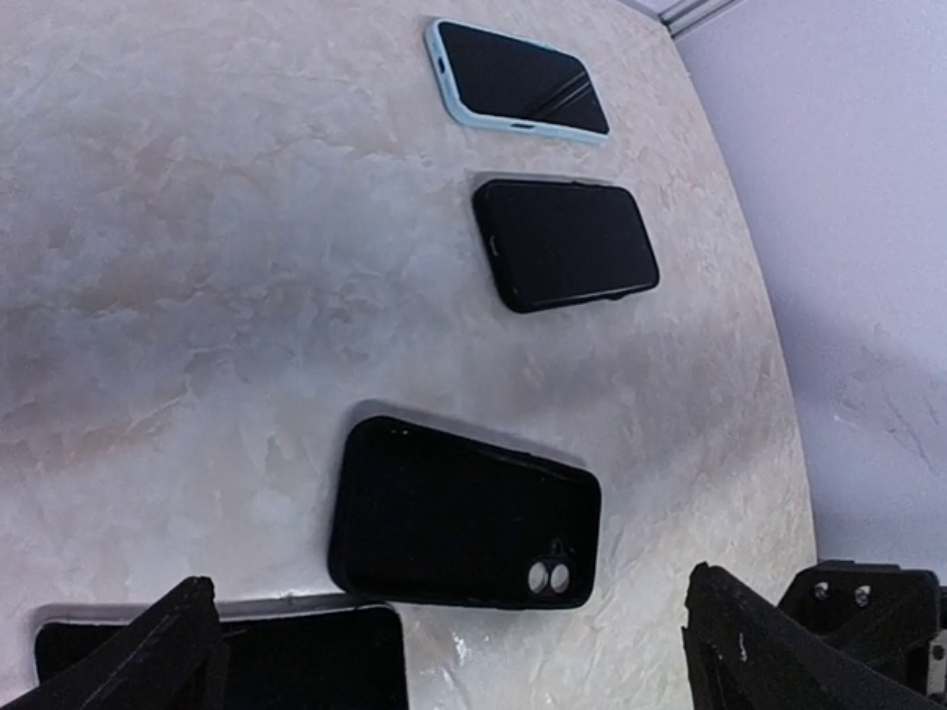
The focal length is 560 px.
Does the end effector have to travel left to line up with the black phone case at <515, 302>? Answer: No
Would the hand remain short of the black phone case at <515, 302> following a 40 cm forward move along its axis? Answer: No
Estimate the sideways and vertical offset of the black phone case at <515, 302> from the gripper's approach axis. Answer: Right 3.6 cm, then down 2.4 cm
